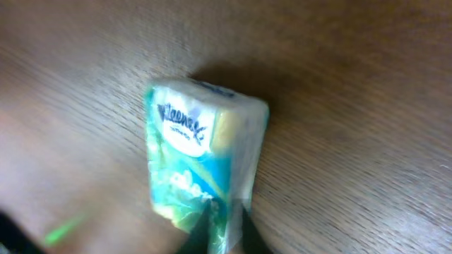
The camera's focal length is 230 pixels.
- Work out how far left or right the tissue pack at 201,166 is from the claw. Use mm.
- left: 7mm
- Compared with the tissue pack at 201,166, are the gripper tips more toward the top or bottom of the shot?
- bottom
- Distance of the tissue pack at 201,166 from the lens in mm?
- about 79mm
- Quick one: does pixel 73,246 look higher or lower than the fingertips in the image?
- lower
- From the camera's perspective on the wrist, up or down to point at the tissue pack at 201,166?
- up
